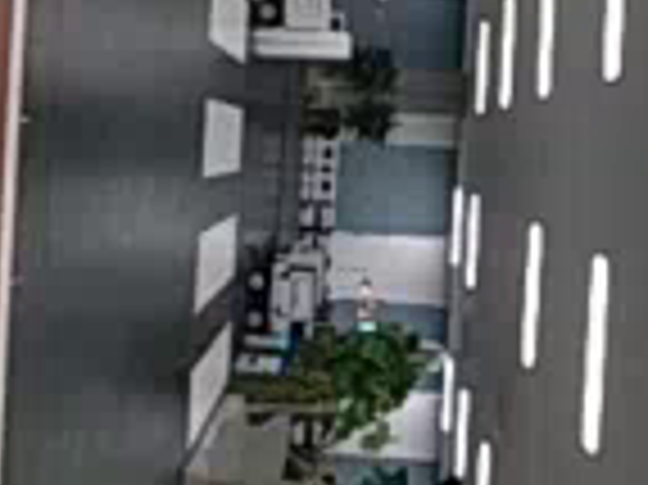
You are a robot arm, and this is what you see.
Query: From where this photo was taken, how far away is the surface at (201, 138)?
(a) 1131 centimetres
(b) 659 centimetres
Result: b
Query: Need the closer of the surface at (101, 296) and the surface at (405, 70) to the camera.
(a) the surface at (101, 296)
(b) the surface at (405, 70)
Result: a
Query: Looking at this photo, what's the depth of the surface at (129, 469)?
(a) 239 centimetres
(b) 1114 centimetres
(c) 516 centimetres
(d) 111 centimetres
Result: c
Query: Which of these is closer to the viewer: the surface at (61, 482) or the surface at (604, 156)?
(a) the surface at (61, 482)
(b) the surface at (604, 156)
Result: a
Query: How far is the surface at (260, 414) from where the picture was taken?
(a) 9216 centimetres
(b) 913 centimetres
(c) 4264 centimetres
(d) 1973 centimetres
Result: b
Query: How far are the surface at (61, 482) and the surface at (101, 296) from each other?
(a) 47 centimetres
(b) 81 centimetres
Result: b
